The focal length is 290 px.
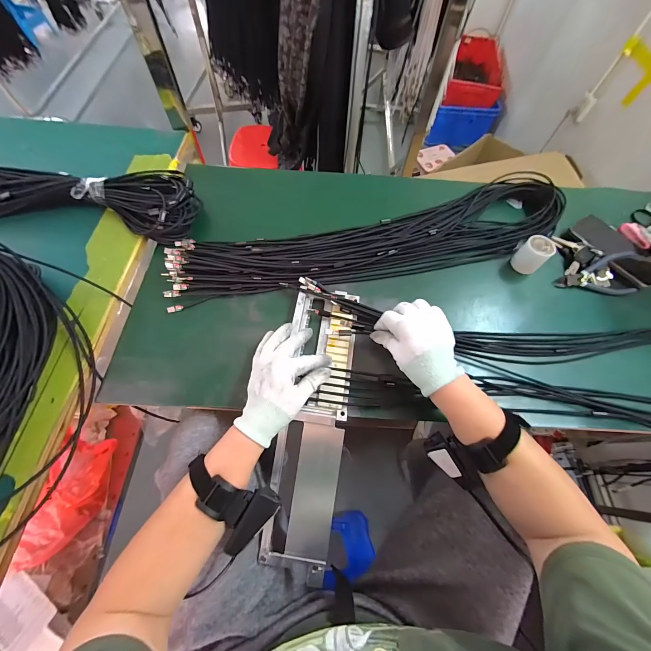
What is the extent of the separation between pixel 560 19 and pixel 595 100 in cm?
50.0

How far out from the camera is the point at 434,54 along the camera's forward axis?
80.1cm

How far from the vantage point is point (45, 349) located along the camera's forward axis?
39.4 cm

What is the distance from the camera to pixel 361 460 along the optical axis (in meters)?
1.063

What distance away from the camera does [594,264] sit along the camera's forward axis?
0.493 meters

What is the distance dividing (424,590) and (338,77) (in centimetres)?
104.0

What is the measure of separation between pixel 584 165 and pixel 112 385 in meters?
1.692

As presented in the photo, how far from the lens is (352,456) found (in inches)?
42.44

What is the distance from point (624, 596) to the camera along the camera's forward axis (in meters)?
0.225

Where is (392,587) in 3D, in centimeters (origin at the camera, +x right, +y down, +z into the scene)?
(9.3, 36.3, 39.7)

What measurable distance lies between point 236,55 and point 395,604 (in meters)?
1.923

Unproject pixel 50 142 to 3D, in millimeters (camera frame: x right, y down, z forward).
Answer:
(-601, -401, 627)

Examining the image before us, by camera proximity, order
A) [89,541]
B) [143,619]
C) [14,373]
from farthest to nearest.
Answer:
1. [89,541]
2. [14,373]
3. [143,619]

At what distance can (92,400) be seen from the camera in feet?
1.301

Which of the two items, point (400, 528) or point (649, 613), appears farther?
point (400, 528)

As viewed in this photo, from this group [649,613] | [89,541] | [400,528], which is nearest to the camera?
[649,613]

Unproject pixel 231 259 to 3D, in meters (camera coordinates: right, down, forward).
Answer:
(-0.160, -0.113, 0.490)

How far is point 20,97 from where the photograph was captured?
1560mm

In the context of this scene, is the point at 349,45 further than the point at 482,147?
No

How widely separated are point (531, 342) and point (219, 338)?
1.670ft

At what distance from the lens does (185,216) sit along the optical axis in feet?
1.690

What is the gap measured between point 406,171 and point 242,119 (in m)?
1.470

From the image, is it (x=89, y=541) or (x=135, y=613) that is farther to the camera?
(x=89, y=541)
